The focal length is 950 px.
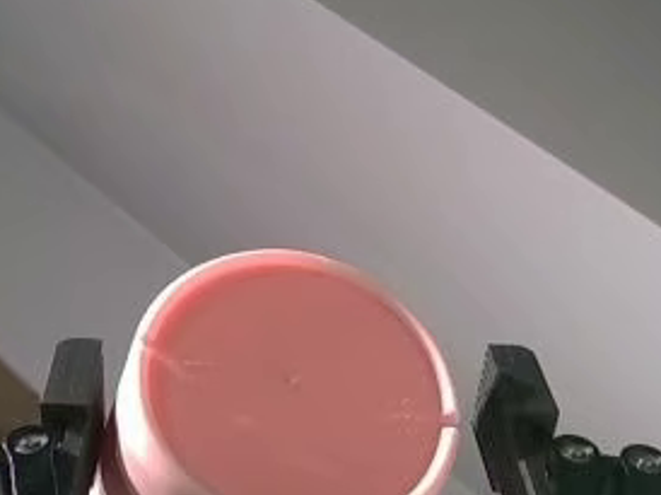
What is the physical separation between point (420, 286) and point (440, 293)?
0.070ft

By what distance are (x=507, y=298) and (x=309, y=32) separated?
258 millimetres

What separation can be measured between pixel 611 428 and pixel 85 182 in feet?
2.323

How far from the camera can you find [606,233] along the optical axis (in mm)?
638

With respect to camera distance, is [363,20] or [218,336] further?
[363,20]

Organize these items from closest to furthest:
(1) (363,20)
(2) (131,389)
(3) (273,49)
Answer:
(2) (131,389), (1) (363,20), (3) (273,49)

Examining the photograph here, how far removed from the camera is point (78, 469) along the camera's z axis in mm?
147

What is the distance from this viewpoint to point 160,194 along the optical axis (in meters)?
1.071

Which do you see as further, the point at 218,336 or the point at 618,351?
the point at 618,351

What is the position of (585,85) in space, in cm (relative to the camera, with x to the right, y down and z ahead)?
(16.9, -10.8, 66.0)

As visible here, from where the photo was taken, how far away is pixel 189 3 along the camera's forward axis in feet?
2.560

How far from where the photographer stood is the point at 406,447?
15.1 centimetres

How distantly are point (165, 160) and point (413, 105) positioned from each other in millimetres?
406

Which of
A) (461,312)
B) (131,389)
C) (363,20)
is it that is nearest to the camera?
(131,389)

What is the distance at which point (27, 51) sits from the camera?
41.33 inches

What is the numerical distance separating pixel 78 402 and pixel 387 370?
0.052 metres

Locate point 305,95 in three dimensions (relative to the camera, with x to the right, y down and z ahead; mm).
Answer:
(-22, -121, 762)

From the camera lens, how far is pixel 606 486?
15.3 centimetres

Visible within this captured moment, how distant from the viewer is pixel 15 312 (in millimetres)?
1108

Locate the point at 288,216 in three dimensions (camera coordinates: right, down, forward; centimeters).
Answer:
(-4.2, -3.0, 91.4)

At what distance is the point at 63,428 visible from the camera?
158 millimetres

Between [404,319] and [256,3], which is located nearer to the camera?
[404,319]

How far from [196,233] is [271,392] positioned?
3.067ft
